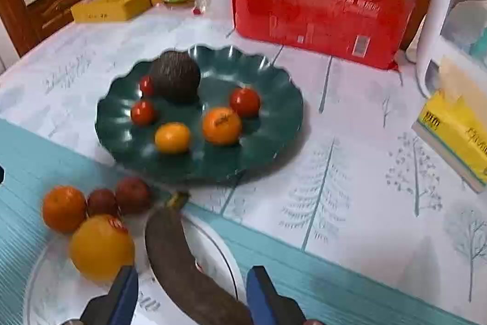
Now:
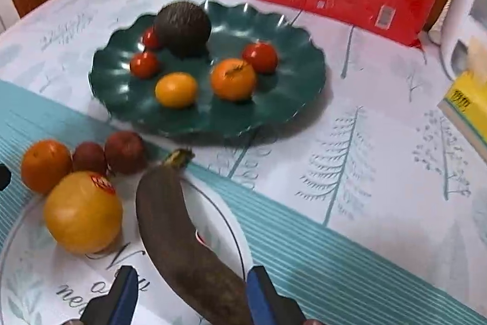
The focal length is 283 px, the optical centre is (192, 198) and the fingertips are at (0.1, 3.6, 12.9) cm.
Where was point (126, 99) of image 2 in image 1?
[129, 146]
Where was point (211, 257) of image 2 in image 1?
[209, 281]
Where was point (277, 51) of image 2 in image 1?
[260, 93]
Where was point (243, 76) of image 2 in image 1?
[229, 125]
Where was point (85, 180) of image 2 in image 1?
[102, 222]
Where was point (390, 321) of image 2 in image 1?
out of view
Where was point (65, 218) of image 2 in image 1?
[88, 255]
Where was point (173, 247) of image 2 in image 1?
[177, 271]
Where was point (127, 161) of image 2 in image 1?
[135, 204]
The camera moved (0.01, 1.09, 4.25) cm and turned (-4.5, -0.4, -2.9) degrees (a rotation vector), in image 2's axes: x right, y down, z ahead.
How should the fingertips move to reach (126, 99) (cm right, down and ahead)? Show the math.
Match in image 1: (129, 146)
Lens distortion: too large to triangulate
Estimated depth ≈ 24.5 cm
Right of the camera ≈ -6.1 cm
Down from the camera ≈ -9.2 cm
From the fingertips = (right, down, depth) - fingertips = (-6.1, -9.2, 24.5) - (0.1, 3.6, 12.9) = (-6.2, -12.8, 11.6) cm
Between the fingers? no
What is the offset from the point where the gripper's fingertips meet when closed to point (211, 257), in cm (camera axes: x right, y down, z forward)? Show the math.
Match in image 1: (209, 281)
Lens distortion: small
Without the rotation = (209, 281) rotated by (4.5, 0.4, 2.9) degrees = (207, 258)
Disparity in x = 207 - 211 = -4 px, too small to triangulate
Estimated depth ≈ 15.8 cm
Right of the camera = (x - centre x) · depth / focal length = (211 - 192) · 15.8 / 283 = 1.1 cm
Down from the camera = (y - centre y) · depth / focal length = (257 - 198) · 15.8 / 283 = 3.3 cm
From the fingertips = (right, down, depth) - fingertips = (1.1, 3.3, 15.8) - (0.1, 3.6, 12.9) = (1.0, -0.3, 2.9) cm
Between the fingers? no
